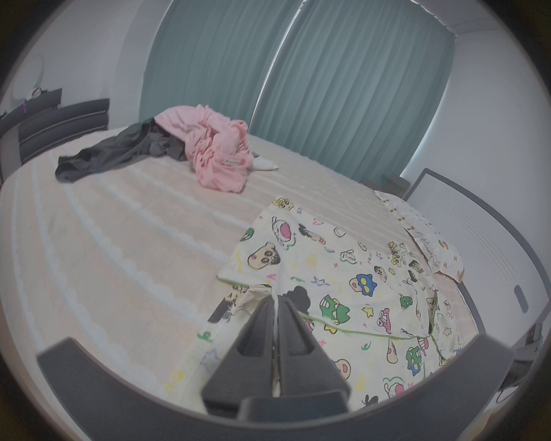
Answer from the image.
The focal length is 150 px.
Point (352, 160) and point (223, 158): which is further from the camera?
1. point (352, 160)
2. point (223, 158)
-> 1. point (352, 160)
Point (258, 129) and point (165, 191): which is further from the camera?
1. point (258, 129)
2. point (165, 191)
-> 1. point (258, 129)
Point (400, 203) and point (395, 191): which is further from the camera?
1. point (400, 203)
2. point (395, 191)
-> 2. point (395, 191)
Report the depth value at point (409, 241).
1. 33.9 inches
2. 56.7 inches
3. 20.3 inches
4. 94.7 inches
-> 3. 20.3 inches
